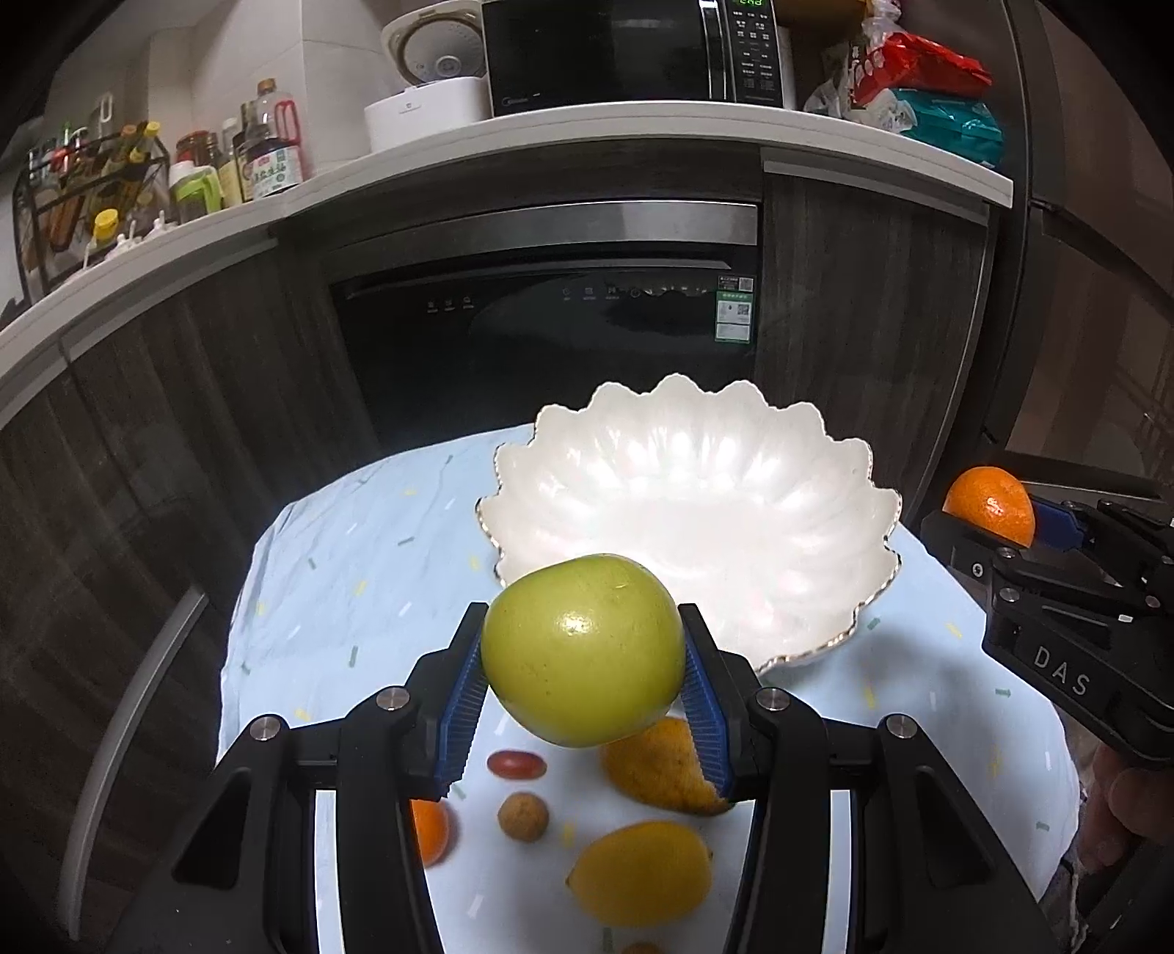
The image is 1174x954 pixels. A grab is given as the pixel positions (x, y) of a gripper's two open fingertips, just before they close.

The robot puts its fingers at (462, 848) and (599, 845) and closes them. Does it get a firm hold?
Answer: No

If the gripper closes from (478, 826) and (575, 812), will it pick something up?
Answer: Yes

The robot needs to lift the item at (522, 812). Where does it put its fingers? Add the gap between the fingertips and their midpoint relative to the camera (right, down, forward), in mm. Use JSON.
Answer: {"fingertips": [[499, 852], [550, 782]], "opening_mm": 49, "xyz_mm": [-29, 164, 187]}

